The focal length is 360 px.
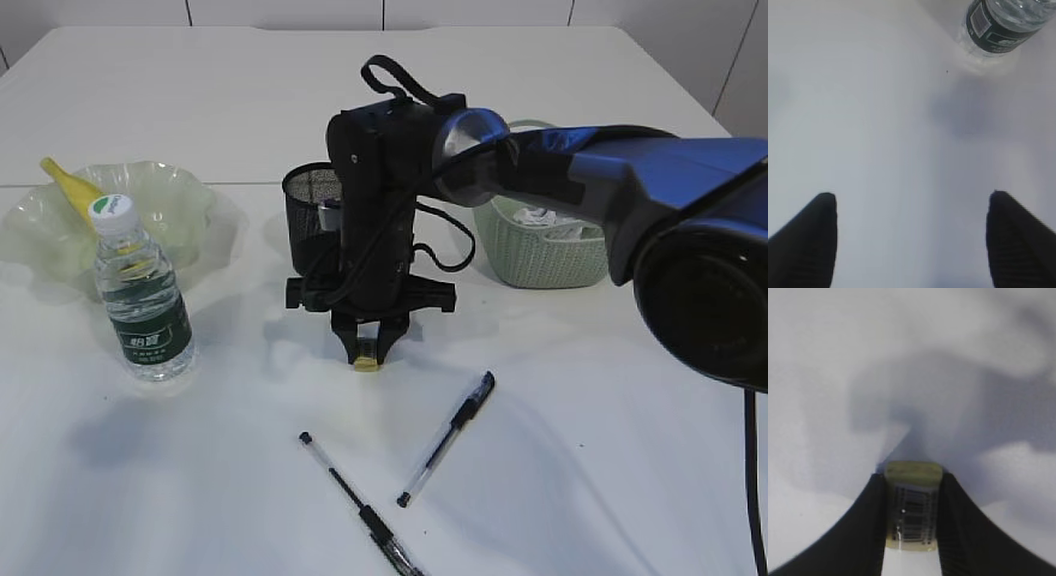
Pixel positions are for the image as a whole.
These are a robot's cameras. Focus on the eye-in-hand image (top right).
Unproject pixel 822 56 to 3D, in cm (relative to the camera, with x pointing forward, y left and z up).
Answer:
(33.9, 8.5, 8.3)

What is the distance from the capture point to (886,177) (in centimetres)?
33.9

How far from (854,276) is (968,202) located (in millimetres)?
123

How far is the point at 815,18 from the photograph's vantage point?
34.1 centimetres

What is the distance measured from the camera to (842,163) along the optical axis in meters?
0.335

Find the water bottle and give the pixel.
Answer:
(1014, 4)

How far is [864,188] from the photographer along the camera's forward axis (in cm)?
33.6

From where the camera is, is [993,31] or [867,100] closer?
[993,31]

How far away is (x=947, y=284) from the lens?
340mm

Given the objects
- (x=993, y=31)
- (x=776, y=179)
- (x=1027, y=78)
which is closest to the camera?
(x=993, y=31)

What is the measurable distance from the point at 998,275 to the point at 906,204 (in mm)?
232

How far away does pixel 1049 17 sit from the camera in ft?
0.885

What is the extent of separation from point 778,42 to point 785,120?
2.93 inches

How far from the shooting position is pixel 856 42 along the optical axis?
34.5cm

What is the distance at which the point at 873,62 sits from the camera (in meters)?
0.345

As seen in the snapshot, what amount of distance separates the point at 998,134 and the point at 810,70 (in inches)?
7.54

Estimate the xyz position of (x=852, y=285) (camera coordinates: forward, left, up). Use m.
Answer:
(0.329, 0.053, -0.125)

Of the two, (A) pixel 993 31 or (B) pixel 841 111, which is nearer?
(A) pixel 993 31
